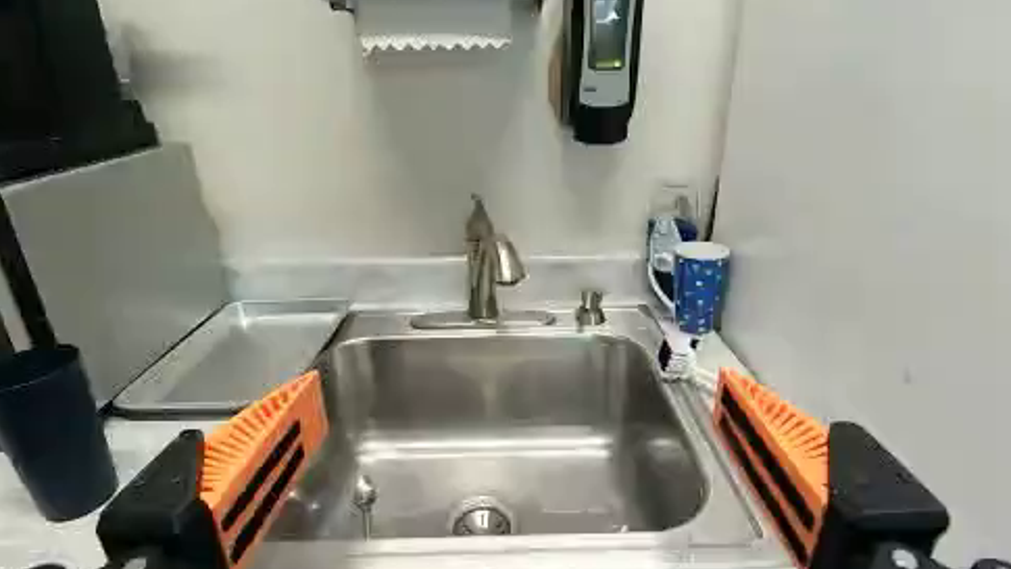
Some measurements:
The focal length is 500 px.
Given the steel sink and the microwave, return the one closer to the camera. Answer in a sentence.
From the camera's viewpoint, the closer of the steel sink and the microwave is the microwave.
Tell me the distance from the viewpoint to the dark tumbler. (Unit: inches) Answer in a sentence.
The dark tumbler appears at a camera distance of 18.6 in.
Can you tell how far the blue patterned mug is from the camera? (Unit: inches) Answer in a sentence.
From where the picture was taken, the blue patterned mug is about 31.8 in away.
